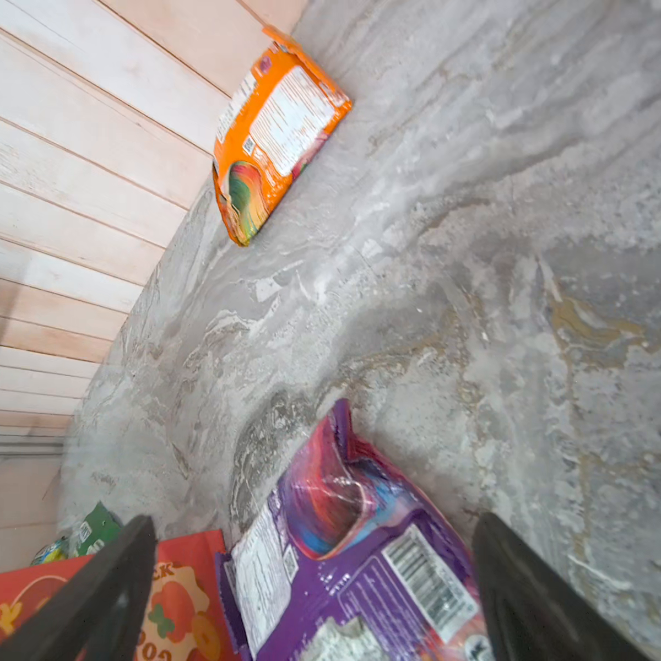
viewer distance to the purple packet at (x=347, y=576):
16.6 cm
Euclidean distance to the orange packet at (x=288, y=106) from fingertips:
28.7 cm
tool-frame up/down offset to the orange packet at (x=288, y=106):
10.0 cm up
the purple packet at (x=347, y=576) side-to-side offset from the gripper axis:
1.7 cm right
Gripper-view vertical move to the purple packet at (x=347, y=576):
down
